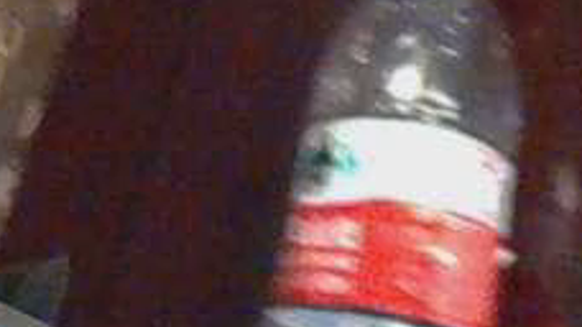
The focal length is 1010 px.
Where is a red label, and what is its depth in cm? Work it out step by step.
Location: (402, 259)
Endpoints: (285, 242), (497, 285)
Size in the image = sqrt((497 - 285)^2 + (285 - 242)^2) = 216 px
True size: about 6.2 cm
Distance from the camera = focal length * true size / size in the image = 1010 * 6.2 / 216 = 29.0 cm
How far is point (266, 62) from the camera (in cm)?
41.4
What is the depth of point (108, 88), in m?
0.457
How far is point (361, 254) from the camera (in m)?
0.279
